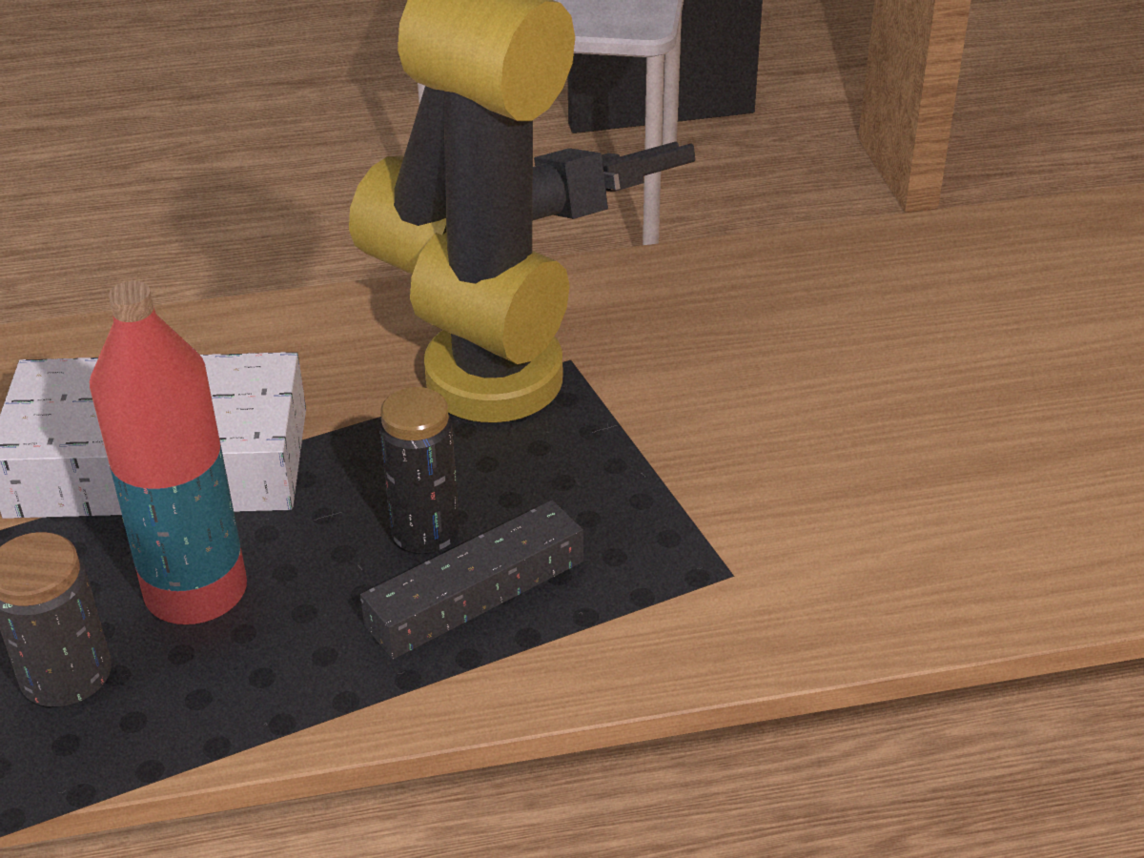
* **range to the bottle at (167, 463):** 1.29 meters.
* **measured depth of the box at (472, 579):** 1.39 meters.
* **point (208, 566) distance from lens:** 1.37 meters.
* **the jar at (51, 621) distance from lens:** 1.27 meters.
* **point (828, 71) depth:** 3.51 meters.
